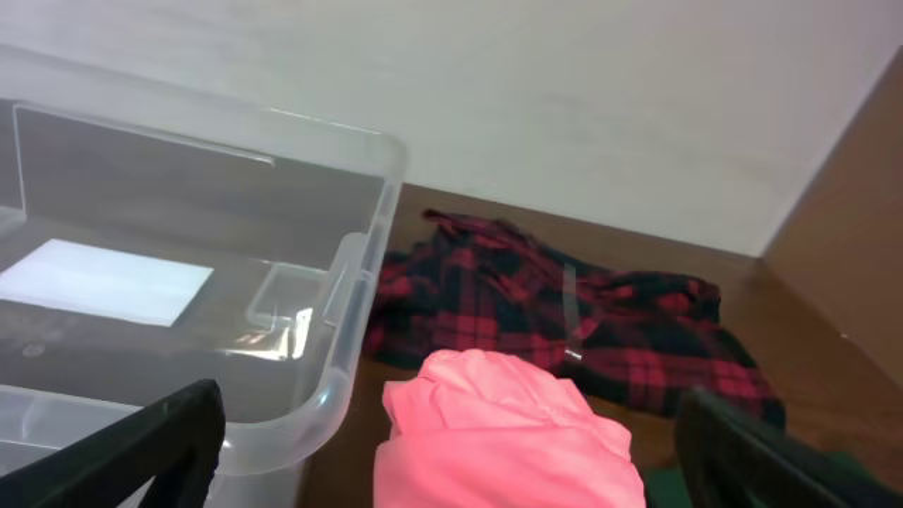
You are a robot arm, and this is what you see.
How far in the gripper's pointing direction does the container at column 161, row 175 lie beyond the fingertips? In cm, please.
27.5 centimeters
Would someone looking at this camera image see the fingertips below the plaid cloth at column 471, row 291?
yep
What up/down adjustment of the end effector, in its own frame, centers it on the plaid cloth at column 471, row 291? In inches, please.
down: 4.3 inches
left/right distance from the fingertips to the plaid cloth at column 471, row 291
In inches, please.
right: 0.7 inches
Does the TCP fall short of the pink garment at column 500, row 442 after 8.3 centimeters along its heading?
yep
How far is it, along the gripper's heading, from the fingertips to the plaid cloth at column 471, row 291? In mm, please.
246 millimeters
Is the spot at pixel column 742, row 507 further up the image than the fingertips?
nope
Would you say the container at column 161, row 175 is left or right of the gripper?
left
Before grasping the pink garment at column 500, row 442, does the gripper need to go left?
nope
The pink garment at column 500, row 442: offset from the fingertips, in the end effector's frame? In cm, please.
right: 2.8 centimeters, down: 12.6 centimeters, forward: 11.1 centimeters
